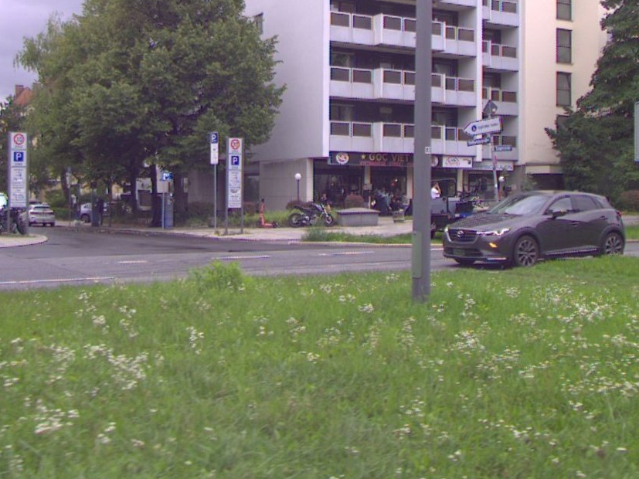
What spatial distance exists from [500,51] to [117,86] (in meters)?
27.1

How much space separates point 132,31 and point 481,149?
23.3 meters

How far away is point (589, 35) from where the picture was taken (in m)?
52.0

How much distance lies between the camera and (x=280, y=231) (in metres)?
27.7

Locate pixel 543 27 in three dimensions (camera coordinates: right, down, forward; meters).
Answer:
(14.78, -13.66, 52.24)

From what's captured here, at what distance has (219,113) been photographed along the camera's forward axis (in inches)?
1448

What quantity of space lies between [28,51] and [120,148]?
25.6m

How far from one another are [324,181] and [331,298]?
123 feet

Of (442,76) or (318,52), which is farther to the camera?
(442,76)

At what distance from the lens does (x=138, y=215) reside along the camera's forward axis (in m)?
44.4

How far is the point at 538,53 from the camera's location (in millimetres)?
52028

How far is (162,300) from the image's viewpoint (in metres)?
8.02

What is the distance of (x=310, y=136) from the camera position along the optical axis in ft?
134

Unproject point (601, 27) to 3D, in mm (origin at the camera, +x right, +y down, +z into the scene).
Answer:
(18407, -13542, 52246)

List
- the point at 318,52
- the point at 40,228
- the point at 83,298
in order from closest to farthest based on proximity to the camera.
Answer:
1. the point at 83,298
2. the point at 40,228
3. the point at 318,52

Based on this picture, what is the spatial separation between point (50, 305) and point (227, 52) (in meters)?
29.5

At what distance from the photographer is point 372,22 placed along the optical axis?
41.3 meters

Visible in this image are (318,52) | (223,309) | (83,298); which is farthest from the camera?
(318,52)

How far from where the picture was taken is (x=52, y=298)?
8081 millimetres

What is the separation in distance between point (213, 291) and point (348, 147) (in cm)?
3378

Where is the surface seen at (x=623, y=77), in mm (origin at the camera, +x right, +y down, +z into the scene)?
(17410, -9107, 46346)

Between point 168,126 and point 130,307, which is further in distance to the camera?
point 168,126

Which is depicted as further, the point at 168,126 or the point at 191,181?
the point at 191,181
